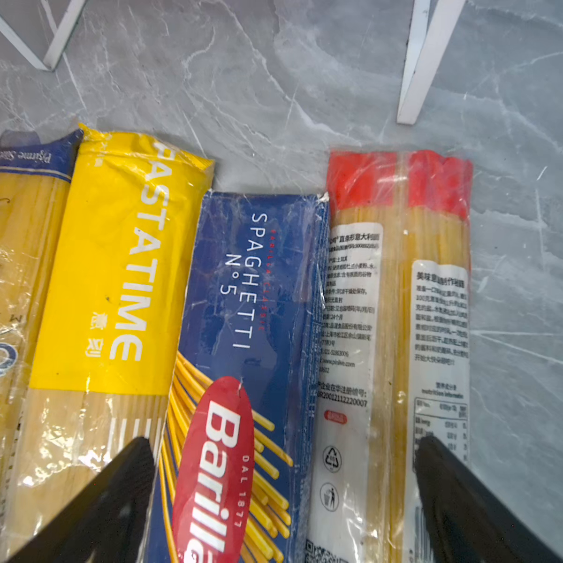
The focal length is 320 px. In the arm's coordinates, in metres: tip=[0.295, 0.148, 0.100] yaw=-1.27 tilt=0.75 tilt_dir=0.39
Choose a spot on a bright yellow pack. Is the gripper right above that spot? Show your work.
Bright yellow pack: at (107, 341)
Going straight down, the gripper lands at: (295, 424)
Error right in the picture: about -0.099 m
Error up in the picture: about 0.037 m
Picture right, in the arm's axes = (cos(yaw), sin(yaw)) = (cos(-1.27), sin(-1.27)) = (0.296, -0.955)
Picture up, in the arm's axes = (-sin(yaw), cos(yaw)) = (0.955, 0.296)
Move = error right * picture right + error up * picture up = -0.099 * (0.296, -0.955) + 0.037 * (0.955, 0.296) = (0.006, 0.105) m
New position = tip + move = (0.295, 0.148) + (0.006, 0.105) = (0.301, 0.253) m
Length of the move = sqrt(0.006^2 + 0.105^2) = 0.105 m
Lined up (within 0.02 m)? 0.105 >= 0.02, so no
